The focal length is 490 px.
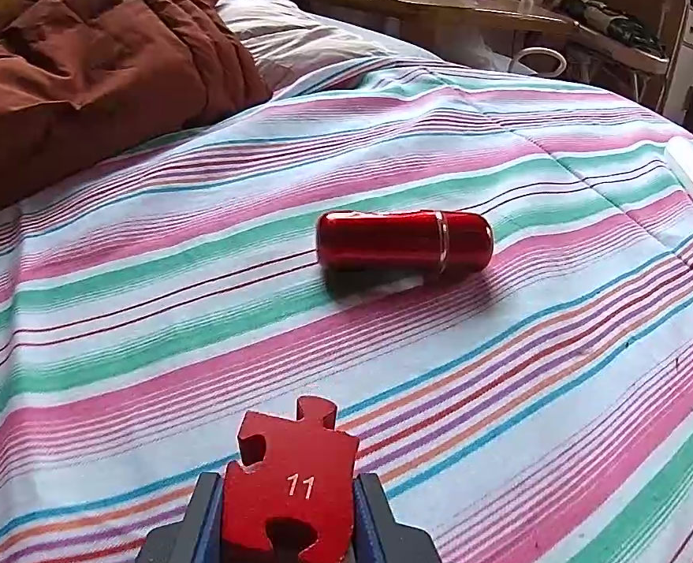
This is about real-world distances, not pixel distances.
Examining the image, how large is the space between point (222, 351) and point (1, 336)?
0.311ft

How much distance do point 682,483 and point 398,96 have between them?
321 mm

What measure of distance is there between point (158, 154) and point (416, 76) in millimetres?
237

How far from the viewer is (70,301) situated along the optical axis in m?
0.174

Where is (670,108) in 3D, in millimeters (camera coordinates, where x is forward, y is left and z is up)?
(1648, -1395, 791)

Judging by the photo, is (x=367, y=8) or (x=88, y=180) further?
(x=367, y=8)

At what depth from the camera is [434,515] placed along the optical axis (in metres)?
0.123

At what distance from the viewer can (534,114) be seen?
0.379m

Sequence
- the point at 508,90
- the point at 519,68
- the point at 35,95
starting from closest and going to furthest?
1. the point at 35,95
2. the point at 508,90
3. the point at 519,68

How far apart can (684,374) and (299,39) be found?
1.388 ft

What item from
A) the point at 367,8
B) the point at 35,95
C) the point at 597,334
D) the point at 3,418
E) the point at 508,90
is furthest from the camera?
the point at 367,8

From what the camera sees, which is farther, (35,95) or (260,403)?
(35,95)

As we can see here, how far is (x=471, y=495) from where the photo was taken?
5.05 inches

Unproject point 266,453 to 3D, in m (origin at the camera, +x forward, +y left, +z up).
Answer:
(0.114, 0.019, -0.042)

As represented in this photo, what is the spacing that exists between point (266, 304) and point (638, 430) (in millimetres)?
148

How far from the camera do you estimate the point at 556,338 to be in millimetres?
180

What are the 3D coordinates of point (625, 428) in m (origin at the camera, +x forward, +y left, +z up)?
(0.149, -0.103, -0.048)

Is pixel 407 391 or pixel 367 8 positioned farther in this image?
pixel 367 8

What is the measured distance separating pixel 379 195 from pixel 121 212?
129mm

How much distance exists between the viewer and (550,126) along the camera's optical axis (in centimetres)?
35.9

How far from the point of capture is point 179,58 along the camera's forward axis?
0.294 metres

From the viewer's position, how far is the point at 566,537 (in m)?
0.118

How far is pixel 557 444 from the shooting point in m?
0.143
